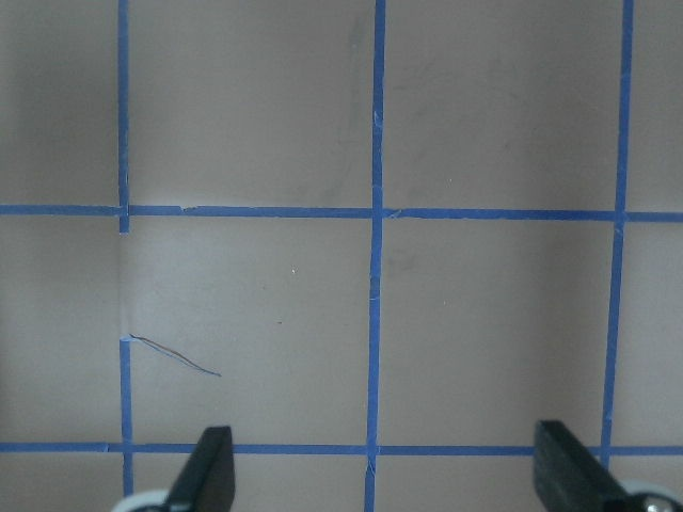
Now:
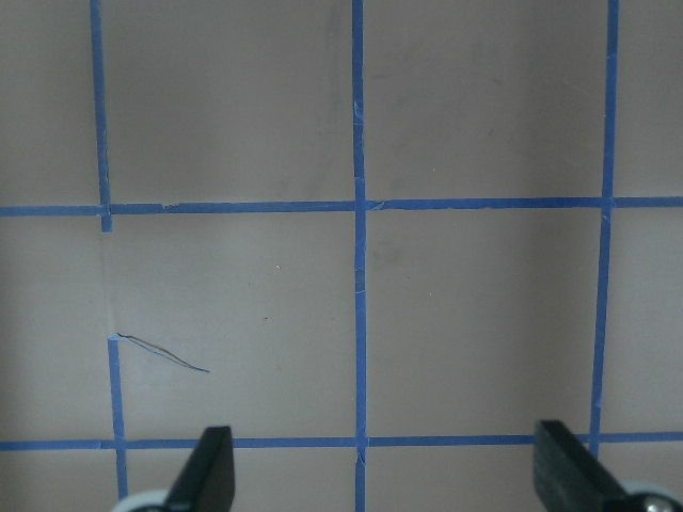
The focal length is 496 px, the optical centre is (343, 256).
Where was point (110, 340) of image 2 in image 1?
[122, 341]
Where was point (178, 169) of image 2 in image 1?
[198, 172]
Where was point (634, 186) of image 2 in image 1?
[646, 201]
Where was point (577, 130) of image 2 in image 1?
[592, 145]
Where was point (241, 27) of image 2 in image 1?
[266, 35]
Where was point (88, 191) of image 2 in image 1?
[107, 192]
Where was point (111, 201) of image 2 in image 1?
[130, 202]
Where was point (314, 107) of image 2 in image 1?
[334, 115]
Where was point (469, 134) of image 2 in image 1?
[485, 146]
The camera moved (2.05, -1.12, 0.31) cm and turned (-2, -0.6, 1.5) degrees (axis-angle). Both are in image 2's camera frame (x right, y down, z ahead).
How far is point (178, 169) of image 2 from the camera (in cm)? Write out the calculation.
In image 1: (198, 172)
Lens distortion: small
With the camera's turn undone = (198, 172) rotated by (2, 0.6, -1.5) degrees = (200, 158)
Shift in x = 200 − 178 = 22 px
Pixels from centre = 200 − 343 = -143 px
Depth = (focal length × move right − pixels from centre × move ahead) ÷ shift = (496 × 2.05 − (-143) × 0.31) ÷ 22 = (1016.8 − (-44.33)) ÷ 22 = 1061.13 ÷ 22 = 48.2 cm
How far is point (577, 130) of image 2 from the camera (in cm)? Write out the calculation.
In image 1: (592, 145)
Lens distortion: small
With the camera's turn undone = (592, 145) rotated by (2, 0.6, -1.5) degrees = (597, 119)
Shift in x = 597 − 577 = 20 px
Pixels from centre = 597 − 343 = 254 px
Depth = (focal length × move right − pixels from centre × move ahead) ÷ shift = (496 × 2.05 − 254 × 0.31) ÷ 20 = (1016.8 − 78.74) ÷ 20 = 938.06 ÷ 20 = 46.9 cm
